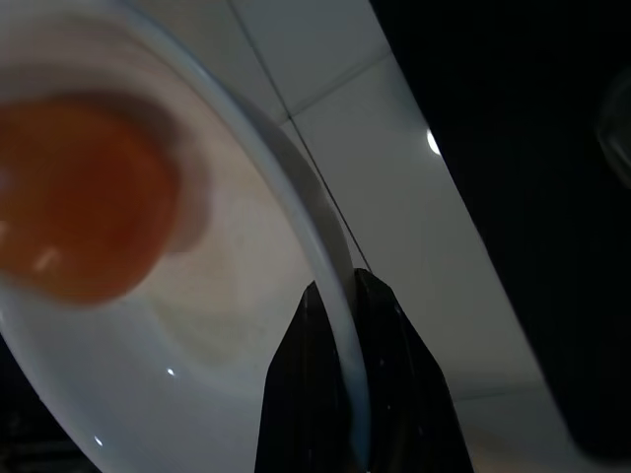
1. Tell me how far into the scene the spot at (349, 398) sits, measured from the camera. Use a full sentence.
From the look of it, the spot at (349, 398) is 7cm from the camera.
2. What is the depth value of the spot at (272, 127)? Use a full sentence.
From where the picture was taken, the spot at (272, 127) is about 8cm away.
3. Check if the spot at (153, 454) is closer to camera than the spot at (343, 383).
no
